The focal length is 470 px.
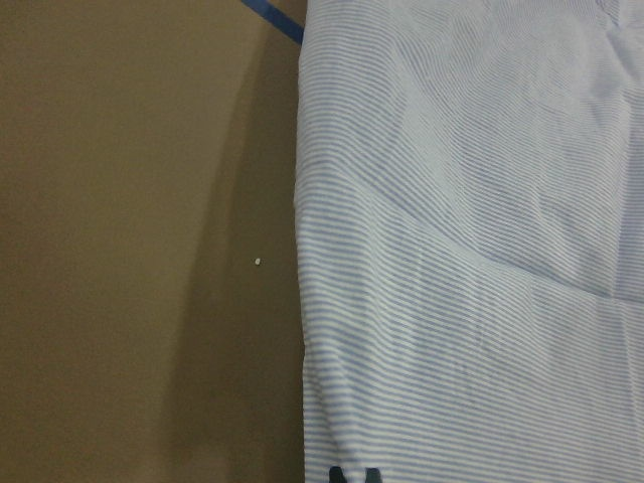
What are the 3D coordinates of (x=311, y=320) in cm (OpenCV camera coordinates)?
(-0.4, 2.6, 15.7)

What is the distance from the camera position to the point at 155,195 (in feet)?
0.585

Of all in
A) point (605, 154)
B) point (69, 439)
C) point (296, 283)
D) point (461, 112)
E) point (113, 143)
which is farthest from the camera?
point (605, 154)

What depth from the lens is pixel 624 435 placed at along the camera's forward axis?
255 millimetres

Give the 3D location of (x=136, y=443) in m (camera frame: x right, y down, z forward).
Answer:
(-0.062, 0.067, 0.157)

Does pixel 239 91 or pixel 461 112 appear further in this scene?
pixel 461 112

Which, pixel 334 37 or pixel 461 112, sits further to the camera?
pixel 461 112

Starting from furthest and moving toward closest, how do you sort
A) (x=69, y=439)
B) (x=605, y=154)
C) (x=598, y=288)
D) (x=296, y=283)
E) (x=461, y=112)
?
1. (x=605, y=154)
2. (x=598, y=288)
3. (x=461, y=112)
4. (x=296, y=283)
5. (x=69, y=439)

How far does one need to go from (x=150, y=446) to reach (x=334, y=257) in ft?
0.294

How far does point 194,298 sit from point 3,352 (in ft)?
0.202

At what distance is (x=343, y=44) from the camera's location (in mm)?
200

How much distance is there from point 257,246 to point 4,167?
3.61 inches

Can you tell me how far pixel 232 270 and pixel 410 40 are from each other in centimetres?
14.4

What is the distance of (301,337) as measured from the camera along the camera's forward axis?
19.3 cm

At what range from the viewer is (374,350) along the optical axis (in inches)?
6.41

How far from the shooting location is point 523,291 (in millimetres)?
240

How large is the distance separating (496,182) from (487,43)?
3.75 inches

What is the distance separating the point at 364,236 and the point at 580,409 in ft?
0.533

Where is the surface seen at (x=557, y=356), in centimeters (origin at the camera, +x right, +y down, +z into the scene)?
(12.3, 5.9, 24.4)

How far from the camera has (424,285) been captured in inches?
7.83

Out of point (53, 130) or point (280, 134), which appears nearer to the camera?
point (53, 130)

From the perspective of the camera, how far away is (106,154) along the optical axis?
0.173m

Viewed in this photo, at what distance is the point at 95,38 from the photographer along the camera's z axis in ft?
0.593
